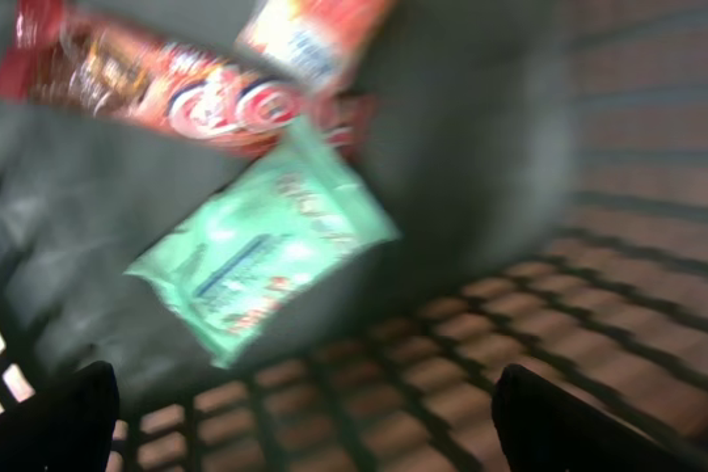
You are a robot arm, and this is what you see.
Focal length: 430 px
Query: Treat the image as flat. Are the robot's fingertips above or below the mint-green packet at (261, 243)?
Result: below
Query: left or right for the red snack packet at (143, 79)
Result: left
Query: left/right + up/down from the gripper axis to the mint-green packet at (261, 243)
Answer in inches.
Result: 0.8 inches left, 1.2 inches down
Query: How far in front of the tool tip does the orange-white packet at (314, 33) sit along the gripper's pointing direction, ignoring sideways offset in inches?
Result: approx. 6.8 inches
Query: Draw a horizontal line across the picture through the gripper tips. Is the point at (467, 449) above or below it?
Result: below
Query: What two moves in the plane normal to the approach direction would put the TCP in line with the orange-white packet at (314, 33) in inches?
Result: 0.2 inches right, 2.8 inches up
